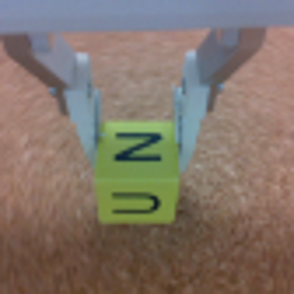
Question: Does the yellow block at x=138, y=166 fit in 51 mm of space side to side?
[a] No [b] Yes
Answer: b

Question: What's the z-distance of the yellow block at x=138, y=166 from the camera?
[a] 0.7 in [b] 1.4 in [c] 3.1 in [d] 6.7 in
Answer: d

